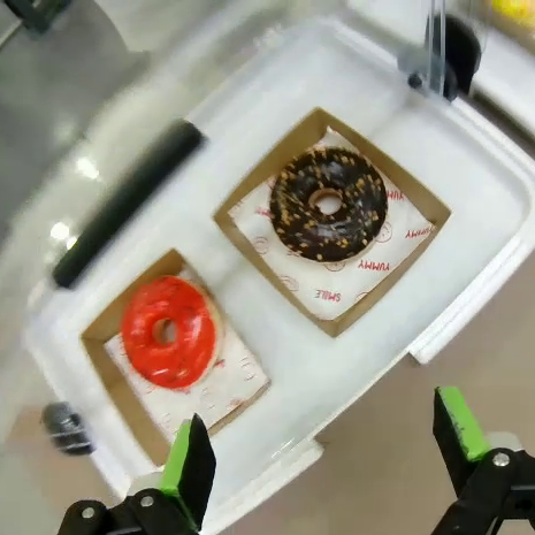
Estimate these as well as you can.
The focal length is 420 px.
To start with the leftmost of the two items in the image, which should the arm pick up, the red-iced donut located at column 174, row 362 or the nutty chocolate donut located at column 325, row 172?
the red-iced donut
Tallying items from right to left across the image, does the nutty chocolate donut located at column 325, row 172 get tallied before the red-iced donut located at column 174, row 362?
yes
